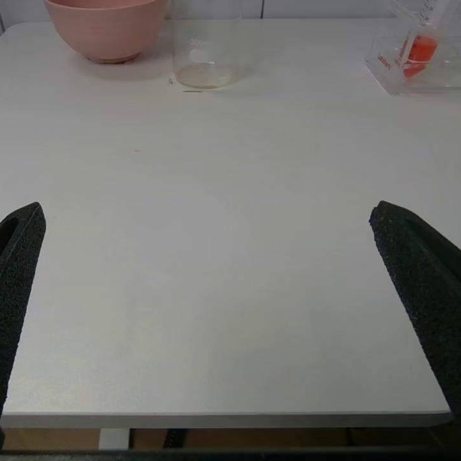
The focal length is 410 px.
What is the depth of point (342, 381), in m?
0.215
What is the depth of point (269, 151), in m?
0.367
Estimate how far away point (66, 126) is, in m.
0.404
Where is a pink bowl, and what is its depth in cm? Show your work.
Location: (107, 27)
Opposite edges: (57, 31), (159, 31)
Size in pixels = 159 - 57 = 102 px
Physical size ~ 11.8 cm
Distance from the camera = focal length * physical size / size in pixels = 410 * 11.8 / 102 = 47.4 cm
